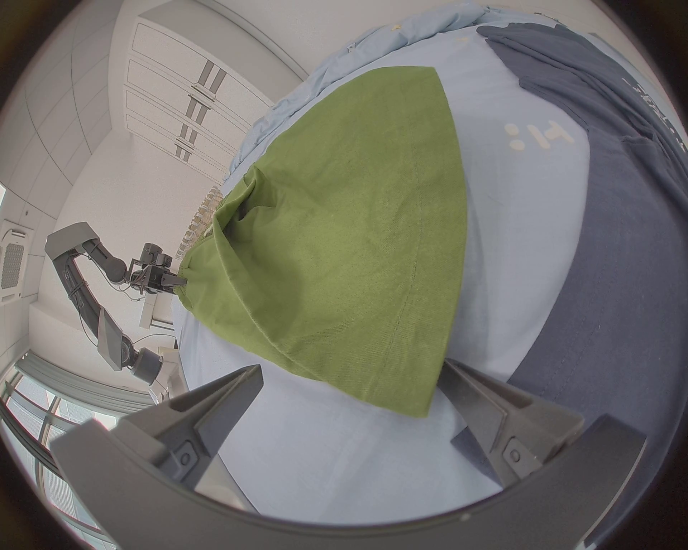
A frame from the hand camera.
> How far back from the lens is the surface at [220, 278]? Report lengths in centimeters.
24.3 cm
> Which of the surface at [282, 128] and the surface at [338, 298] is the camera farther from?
The surface at [282, 128]
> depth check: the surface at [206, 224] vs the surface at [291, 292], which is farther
The surface at [206, 224]
